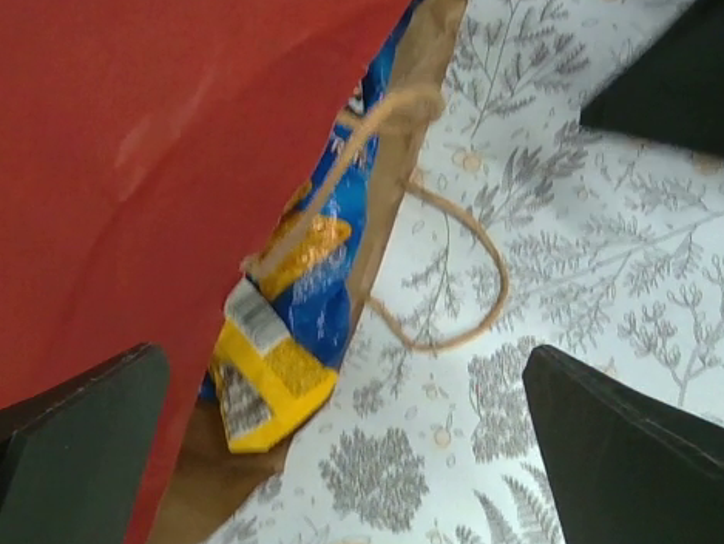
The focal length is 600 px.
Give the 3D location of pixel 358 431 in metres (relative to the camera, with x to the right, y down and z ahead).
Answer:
(-0.002, 0.094, 0.350)

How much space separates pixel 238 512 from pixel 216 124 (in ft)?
0.739

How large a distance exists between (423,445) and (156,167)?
20.9cm

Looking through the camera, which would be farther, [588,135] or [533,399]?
[588,135]

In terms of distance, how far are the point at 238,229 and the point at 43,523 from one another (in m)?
0.164

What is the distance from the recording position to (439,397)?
347mm

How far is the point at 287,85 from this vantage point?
25.9cm

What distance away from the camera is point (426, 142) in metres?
0.371

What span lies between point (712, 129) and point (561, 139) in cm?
15.7

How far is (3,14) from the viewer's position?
0.918ft

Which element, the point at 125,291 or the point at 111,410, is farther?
the point at 125,291

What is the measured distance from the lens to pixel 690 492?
79mm

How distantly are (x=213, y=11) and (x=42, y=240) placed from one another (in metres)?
0.126

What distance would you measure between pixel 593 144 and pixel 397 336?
6.43 inches

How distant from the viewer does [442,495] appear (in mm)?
338

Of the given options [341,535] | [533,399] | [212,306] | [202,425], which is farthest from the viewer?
[341,535]

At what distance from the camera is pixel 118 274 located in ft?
0.840

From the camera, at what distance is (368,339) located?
0.357m

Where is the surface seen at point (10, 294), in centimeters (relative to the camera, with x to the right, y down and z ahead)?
(-15.5, 1.0, 26.0)

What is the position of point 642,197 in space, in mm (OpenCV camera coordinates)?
(164, -44, 350)

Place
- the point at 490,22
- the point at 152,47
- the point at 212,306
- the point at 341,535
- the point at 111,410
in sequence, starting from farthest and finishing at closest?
the point at 490,22, the point at 341,535, the point at 152,47, the point at 212,306, the point at 111,410

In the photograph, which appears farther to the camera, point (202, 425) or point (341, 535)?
point (341, 535)

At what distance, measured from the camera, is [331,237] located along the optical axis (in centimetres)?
31.4
